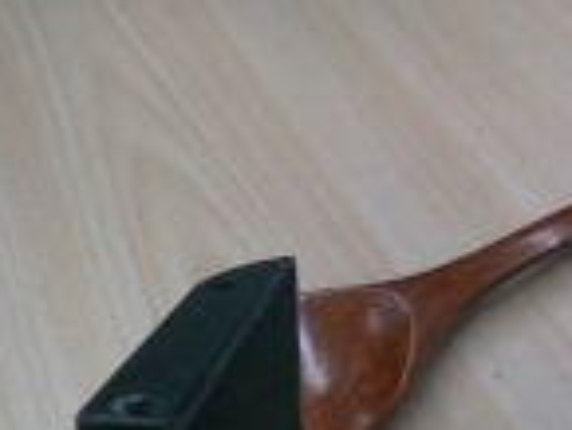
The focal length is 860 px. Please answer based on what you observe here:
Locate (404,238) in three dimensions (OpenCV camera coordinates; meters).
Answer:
(0.027, 0.005, 0.196)

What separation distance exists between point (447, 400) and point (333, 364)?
0.079 feet

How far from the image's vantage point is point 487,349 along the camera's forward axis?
172 millimetres

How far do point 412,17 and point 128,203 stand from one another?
0.302 ft

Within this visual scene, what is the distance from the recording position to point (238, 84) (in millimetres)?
244

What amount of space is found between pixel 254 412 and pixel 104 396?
0.018 m

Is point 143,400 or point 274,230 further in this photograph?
point 274,230

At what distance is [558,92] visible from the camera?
0.210 m

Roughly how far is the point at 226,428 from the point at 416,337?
90 mm

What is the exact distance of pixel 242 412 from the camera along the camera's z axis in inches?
3.36

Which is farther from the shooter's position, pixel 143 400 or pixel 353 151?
pixel 353 151

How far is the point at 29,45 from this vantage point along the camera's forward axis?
0.924 feet

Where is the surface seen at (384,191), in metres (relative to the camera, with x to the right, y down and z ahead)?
(0.024, -0.006, 0.206)

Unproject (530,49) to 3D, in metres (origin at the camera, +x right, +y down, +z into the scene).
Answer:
(0.065, -0.044, 0.223)

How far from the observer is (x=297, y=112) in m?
0.231

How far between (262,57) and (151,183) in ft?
0.162

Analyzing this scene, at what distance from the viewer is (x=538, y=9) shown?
0.232 meters

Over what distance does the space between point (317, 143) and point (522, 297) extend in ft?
0.232

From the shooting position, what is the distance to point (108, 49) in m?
0.270

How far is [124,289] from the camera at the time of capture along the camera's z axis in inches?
8.26
